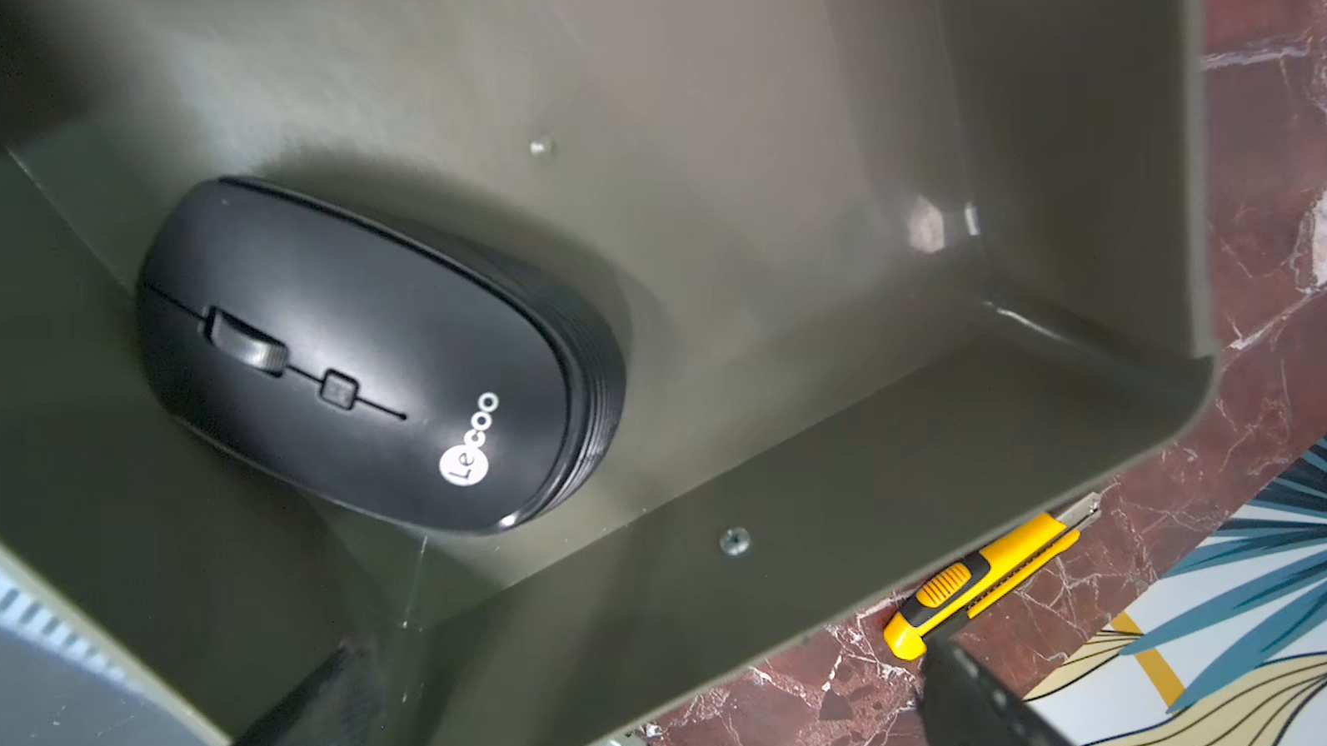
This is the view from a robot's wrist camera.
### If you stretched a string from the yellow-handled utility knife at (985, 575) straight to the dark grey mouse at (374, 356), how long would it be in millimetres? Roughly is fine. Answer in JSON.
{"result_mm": 389}

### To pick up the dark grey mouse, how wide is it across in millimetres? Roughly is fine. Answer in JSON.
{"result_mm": 56}

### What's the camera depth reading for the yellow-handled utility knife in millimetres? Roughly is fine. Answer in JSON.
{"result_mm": 356}

